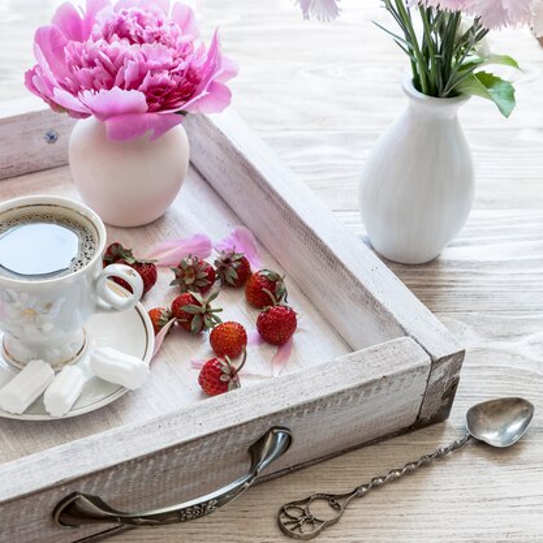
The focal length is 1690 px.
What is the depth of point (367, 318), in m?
0.976
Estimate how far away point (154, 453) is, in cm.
87.1
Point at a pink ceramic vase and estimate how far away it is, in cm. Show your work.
Pixel: (128, 172)
Edge pixels: (69, 162), (182, 181)
Apparent size = sqrt((182 - 69)**2 + (181 - 162)**2) = 115 px
Real size ~ 7.3 cm
Depth = focal length * real size / apparent size = 1690 * 7.3 / 115 = 107.3 cm
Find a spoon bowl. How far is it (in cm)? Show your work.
Pixel: (499, 421)
Edge pixels: (466, 427), (533, 413)
Apparent size = sqrt((533 - 466)**2 + (427 - 413)**2) = 68 px
Real size ~ 3.9 cm
Depth = focal length * real size / apparent size = 1690 * 3.9 / 68 = 96.9 cm
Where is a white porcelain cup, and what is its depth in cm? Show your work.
Pixel: (50, 298)
Edge pixels: (39, 195), (57, 367)
Apparent size = sqrt((57 - 39)**2 + (367 - 195)**2) = 173 px
Real size ~ 9.7 cm
Depth = focal length * real size / apparent size = 1690 * 9.7 / 173 = 94.8 cm
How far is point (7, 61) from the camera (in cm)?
132.1
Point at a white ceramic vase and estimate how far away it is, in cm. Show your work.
Pixel: (418, 181)
Edge pixels: (401, 262), (435, 98)
Apparent size = sqrt((435 - 401)**2 + (262 - 98)**2) = 167 px
Real size ~ 10.3 cm
Depth = focal length * real size / apparent size = 1690 * 10.3 / 167 = 104.2 cm
